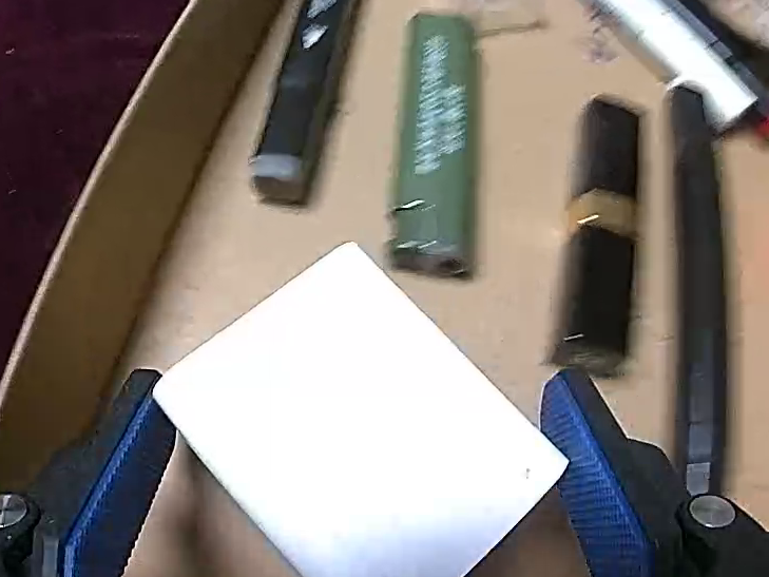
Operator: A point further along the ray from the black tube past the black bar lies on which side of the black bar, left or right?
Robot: Left
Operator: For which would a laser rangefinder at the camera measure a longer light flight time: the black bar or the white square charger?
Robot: The black bar
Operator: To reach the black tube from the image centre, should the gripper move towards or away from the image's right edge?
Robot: Towards
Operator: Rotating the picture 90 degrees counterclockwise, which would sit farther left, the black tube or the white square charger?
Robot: The black tube
